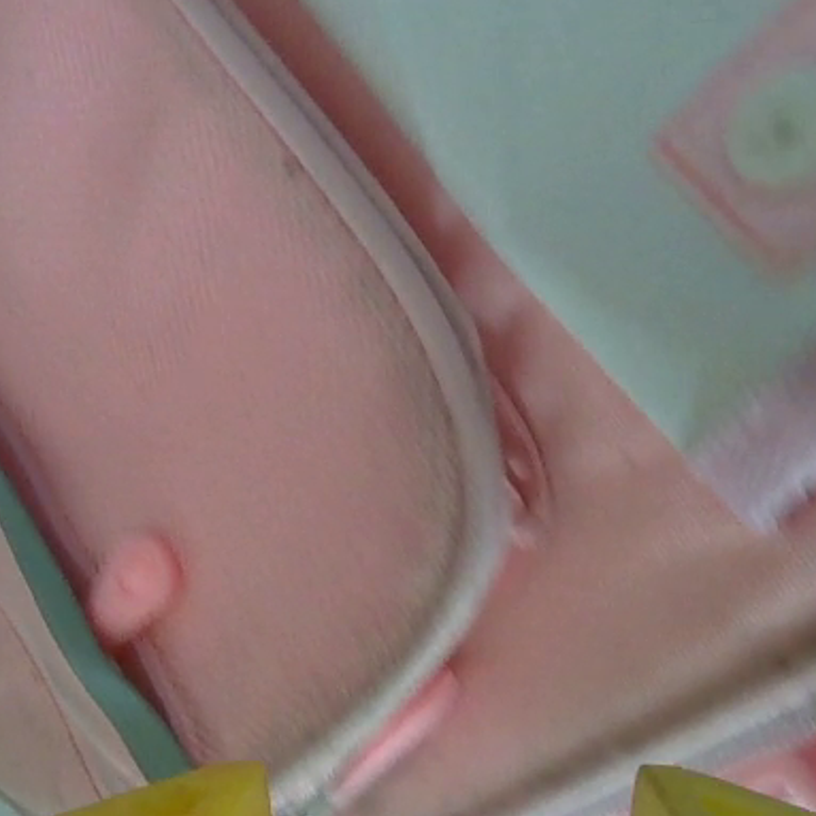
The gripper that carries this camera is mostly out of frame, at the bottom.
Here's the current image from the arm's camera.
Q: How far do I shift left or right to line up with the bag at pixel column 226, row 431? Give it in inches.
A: Approximately 1.5in to the left.
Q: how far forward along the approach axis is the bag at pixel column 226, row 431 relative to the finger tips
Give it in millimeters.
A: Approximately 67mm.
